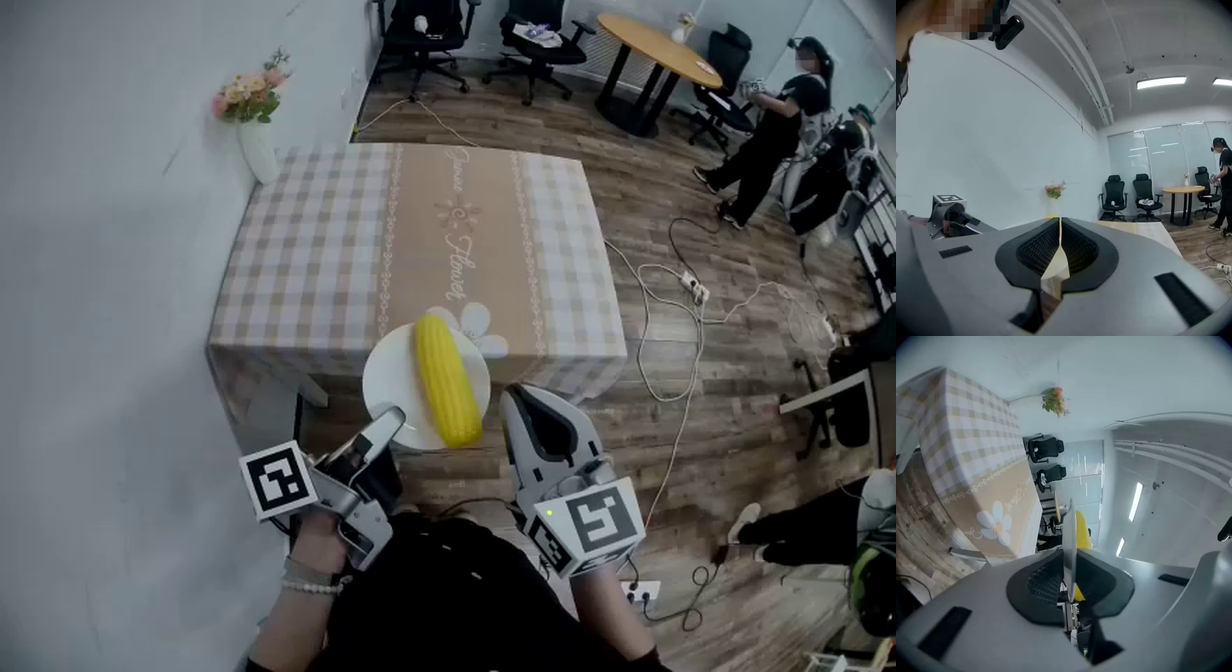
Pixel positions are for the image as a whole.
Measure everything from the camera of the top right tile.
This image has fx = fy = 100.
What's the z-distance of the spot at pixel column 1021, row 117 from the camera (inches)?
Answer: 29.0 in
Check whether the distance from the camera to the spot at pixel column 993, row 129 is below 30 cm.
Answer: no
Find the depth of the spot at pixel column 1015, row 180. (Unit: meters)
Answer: 0.647 m
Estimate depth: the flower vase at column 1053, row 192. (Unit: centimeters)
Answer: 85.0 cm
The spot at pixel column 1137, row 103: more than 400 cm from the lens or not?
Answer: no
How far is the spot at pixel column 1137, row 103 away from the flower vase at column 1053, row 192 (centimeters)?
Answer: 357.1 cm
